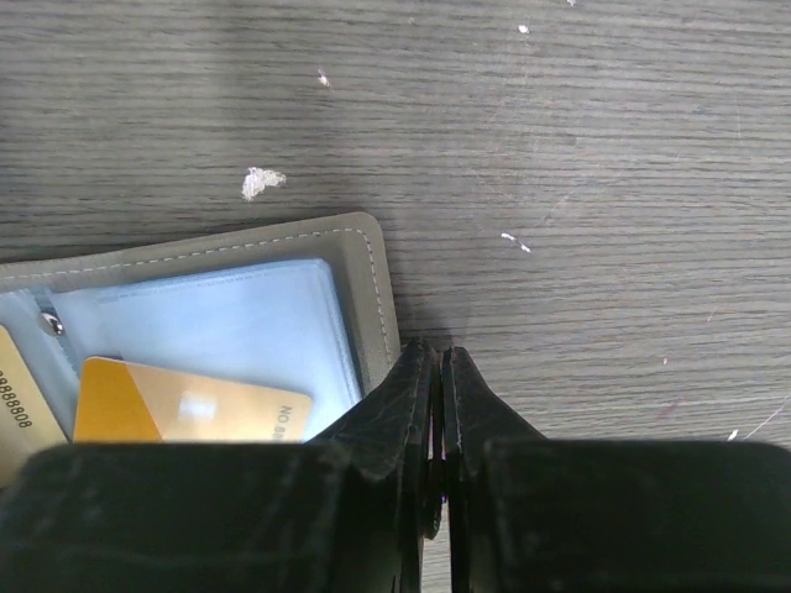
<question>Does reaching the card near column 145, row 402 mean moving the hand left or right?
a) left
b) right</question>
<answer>a)</answer>
